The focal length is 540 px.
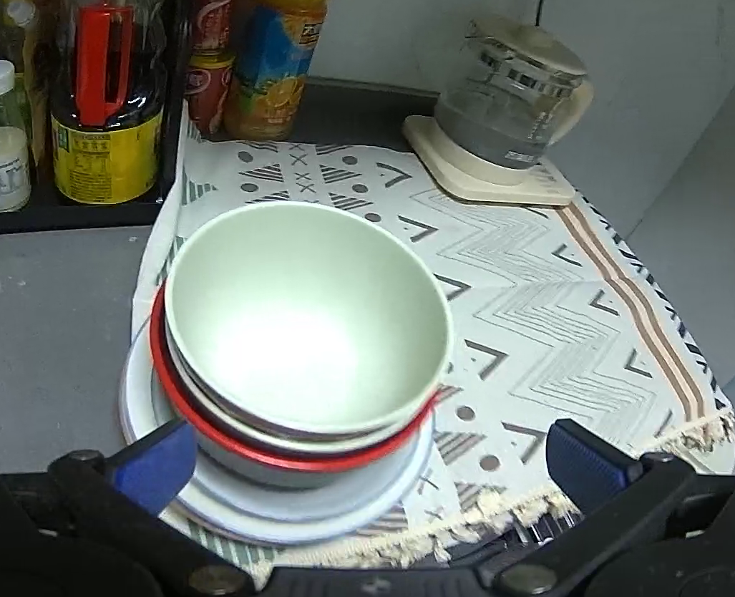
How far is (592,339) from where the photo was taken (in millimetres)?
534

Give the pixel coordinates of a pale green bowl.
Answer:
(305, 327)

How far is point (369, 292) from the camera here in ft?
1.086

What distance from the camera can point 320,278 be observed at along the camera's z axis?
335 mm

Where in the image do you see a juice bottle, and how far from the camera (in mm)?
(283, 26), 471 mm

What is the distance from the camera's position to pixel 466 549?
37.3 cm

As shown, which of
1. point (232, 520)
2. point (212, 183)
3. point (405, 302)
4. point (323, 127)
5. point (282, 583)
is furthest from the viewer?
point (323, 127)

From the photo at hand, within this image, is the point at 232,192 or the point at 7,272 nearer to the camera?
the point at 7,272

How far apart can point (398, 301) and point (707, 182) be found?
1100 millimetres

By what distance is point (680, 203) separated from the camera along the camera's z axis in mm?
1125

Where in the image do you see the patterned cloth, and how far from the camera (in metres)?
(559, 313), 0.542 metres

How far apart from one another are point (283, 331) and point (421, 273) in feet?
0.307

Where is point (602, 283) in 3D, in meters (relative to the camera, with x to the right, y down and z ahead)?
(0.288, -0.019, 0.612)

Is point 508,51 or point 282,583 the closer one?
point 282,583

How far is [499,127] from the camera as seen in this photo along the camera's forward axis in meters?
0.573

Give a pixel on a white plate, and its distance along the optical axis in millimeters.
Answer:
(301, 510), 281 millimeters

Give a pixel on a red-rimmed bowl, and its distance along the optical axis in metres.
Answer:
(301, 452), 0.239 metres

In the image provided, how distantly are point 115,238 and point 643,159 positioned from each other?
1.060m

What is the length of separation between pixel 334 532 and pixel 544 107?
491 mm

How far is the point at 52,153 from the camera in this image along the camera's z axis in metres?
0.408

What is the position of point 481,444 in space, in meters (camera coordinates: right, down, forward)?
(0.090, 0.115, 0.405)

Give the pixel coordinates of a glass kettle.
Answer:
[512, 105]

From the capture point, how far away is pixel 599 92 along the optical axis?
32.66 inches
